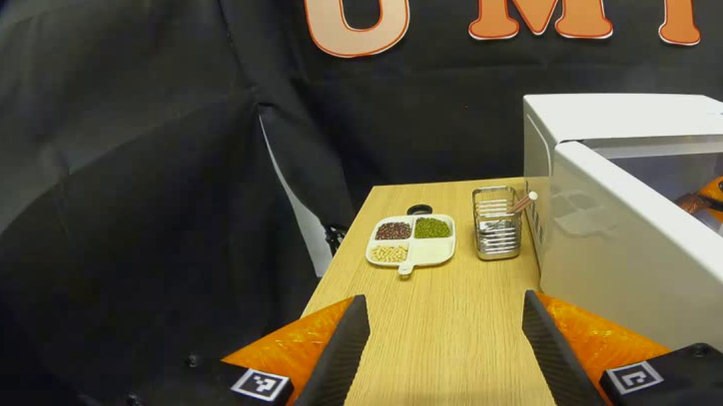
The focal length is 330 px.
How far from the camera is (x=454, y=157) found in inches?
32.43

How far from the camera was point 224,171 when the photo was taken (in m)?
0.787

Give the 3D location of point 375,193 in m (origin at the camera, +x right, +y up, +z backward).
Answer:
(0.036, 0.028, -0.802)

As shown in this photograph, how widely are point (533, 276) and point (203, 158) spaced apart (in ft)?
2.475

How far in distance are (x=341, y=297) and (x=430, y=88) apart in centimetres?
58.3

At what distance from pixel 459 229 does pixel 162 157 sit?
65.0cm

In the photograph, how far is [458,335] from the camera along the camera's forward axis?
1.230 feet

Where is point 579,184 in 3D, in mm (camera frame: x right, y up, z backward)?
(200, 15, -245)

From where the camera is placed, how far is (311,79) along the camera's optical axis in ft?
2.719

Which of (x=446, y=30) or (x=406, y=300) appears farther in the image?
(x=446, y=30)

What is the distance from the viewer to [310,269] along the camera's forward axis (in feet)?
3.840

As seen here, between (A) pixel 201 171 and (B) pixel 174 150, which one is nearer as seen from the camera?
(B) pixel 174 150

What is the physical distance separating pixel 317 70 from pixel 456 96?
39.0 cm

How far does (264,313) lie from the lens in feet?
3.018

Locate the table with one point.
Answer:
[435, 298]

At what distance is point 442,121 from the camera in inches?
30.42

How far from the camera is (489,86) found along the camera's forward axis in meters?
0.673

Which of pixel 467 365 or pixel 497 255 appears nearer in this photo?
pixel 467 365
